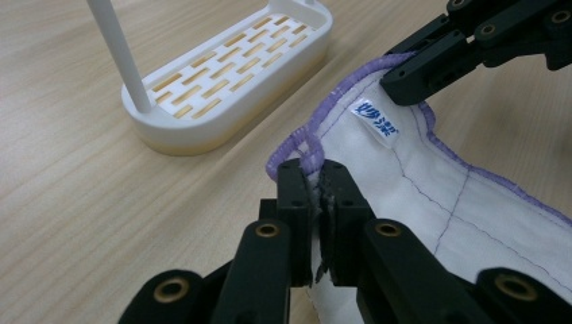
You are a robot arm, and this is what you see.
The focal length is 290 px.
- Relative to the camera, is the spot at x=201, y=54 farther off than the small blue-printed label at pixel x=374, y=119? Return a boolean.
- true
- Measure the small blue-printed label at pixel x=374, y=119 to the spot at x=308, y=103, straight line.
- 76 mm
- Camera-wise, the spot at x=308, y=103 or the spot at x=244, y=157, which is closer?
- the spot at x=244, y=157
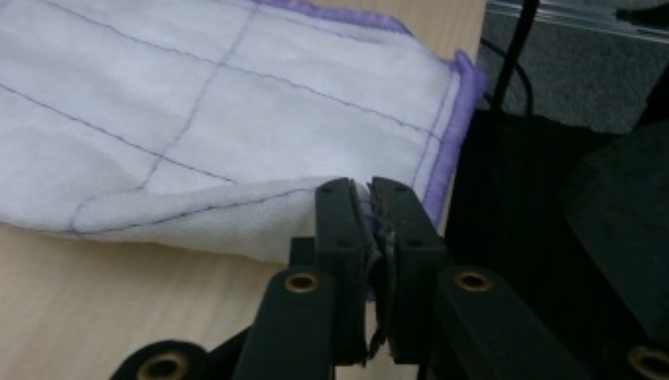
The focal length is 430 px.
- Relative to the camera, is the cloth at pixel x=154, y=125 farther off than the spot at x=335, y=6? Return a boolean.
- false
- Measure the cloth at pixel x=154, y=125 to the spot at x=437, y=215, straight line.
- 103 mm
- Camera-wise, the spot at x=437, y=215 or the spot at x=294, y=272, which is closer?
- the spot at x=294, y=272
